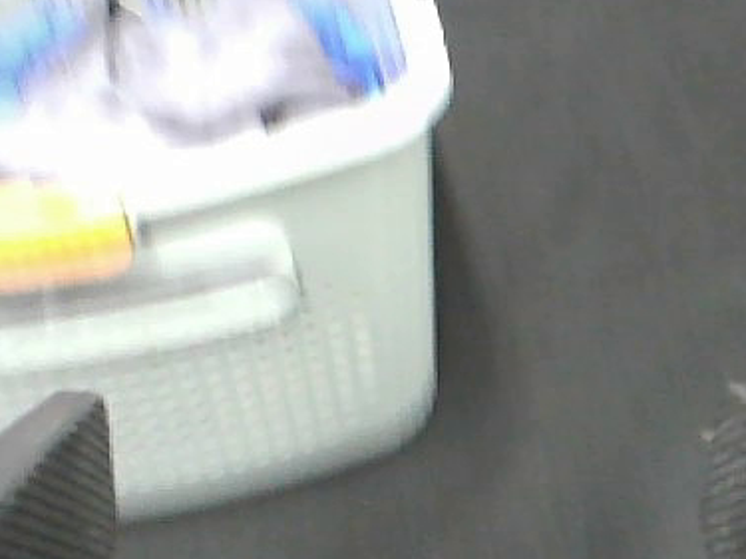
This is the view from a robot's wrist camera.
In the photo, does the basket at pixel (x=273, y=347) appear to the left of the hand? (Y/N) Y
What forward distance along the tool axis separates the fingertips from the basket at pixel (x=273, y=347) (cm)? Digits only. 24.1
